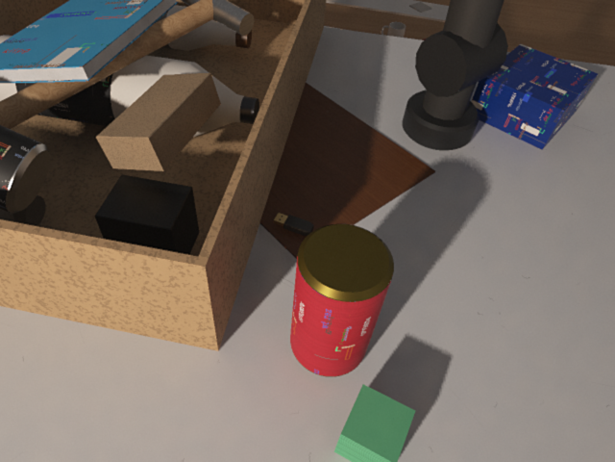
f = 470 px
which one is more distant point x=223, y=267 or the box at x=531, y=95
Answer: The box at x=531, y=95.
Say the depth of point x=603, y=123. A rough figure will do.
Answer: About 66 centimetres.
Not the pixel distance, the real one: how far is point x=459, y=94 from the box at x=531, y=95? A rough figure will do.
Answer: About 10 centimetres.
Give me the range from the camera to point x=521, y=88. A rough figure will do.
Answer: About 59 centimetres.
